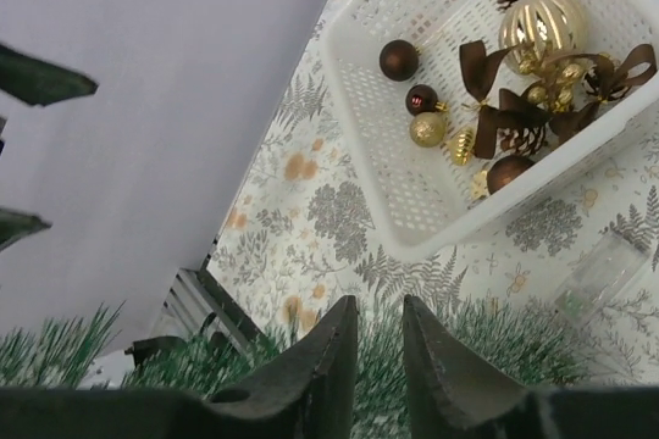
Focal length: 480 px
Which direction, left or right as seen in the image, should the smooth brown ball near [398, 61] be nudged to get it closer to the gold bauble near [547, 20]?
right
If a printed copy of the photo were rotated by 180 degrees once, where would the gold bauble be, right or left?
left
